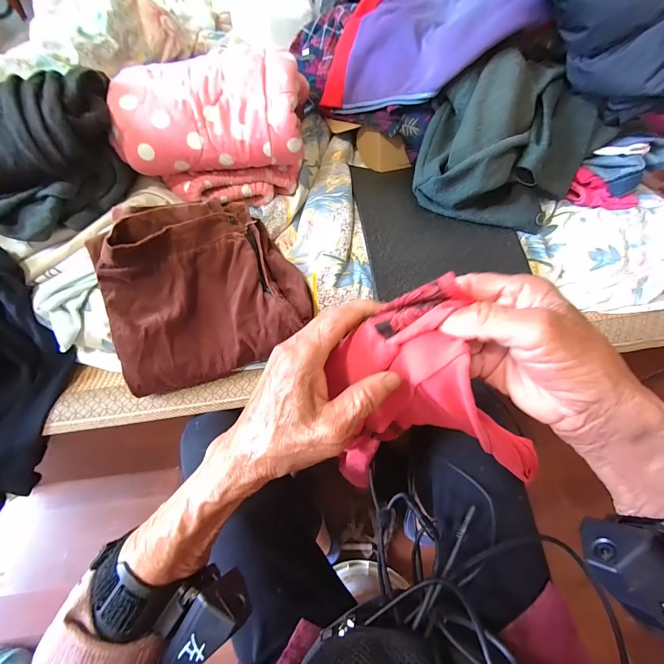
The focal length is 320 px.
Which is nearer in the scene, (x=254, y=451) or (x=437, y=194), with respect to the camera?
(x=254, y=451)

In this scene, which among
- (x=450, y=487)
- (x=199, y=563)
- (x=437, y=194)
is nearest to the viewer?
(x=199, y=563)

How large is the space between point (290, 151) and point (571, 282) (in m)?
0.495

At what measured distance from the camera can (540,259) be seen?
1.742 feet

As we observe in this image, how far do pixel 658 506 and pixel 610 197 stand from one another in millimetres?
574

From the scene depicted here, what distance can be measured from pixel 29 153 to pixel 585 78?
769 millimetres

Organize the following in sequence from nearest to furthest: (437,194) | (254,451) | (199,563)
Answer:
1. (254,451)
2. (199,563)
3. (437,194)

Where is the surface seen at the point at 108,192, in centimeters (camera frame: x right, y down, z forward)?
(-31.0, -19.4, 44.1)

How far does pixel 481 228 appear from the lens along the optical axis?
52.9 cm

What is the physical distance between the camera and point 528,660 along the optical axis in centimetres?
31.3

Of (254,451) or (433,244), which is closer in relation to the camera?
(254,451)

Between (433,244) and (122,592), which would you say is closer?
(122,592)

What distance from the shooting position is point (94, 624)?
0.620ft

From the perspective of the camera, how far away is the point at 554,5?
1.493 feet

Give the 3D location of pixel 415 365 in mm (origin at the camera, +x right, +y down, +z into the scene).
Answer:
(52, 21, 197)

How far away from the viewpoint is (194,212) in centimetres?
42.1

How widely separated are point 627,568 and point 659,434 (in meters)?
0.070

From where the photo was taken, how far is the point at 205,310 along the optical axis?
0.437 m

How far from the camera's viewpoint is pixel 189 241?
42.6cm

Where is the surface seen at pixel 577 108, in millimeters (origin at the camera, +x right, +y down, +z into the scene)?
(398, -364, 516)

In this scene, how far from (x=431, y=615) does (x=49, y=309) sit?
546 mm

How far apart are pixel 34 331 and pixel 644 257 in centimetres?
90.9

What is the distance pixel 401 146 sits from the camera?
60.1 cm
